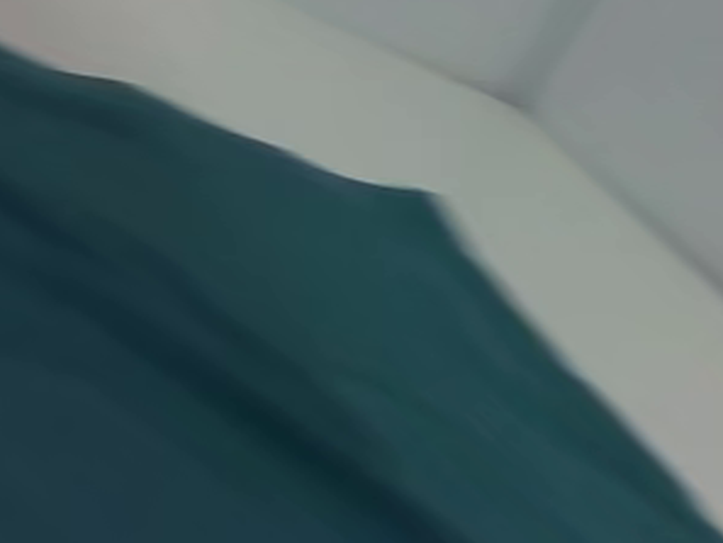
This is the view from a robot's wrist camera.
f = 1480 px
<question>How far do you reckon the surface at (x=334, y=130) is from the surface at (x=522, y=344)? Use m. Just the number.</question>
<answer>0.220</answer>
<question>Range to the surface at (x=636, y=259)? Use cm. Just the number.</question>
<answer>104.6</answer>
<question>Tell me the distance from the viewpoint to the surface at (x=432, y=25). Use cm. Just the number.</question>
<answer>119.3</answer>
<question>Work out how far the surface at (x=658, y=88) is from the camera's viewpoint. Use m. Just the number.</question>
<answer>1.187</answer>
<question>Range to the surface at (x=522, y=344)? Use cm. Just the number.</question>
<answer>71.2</answer>
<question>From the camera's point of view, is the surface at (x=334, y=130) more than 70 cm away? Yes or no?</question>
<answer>Yes</answer>
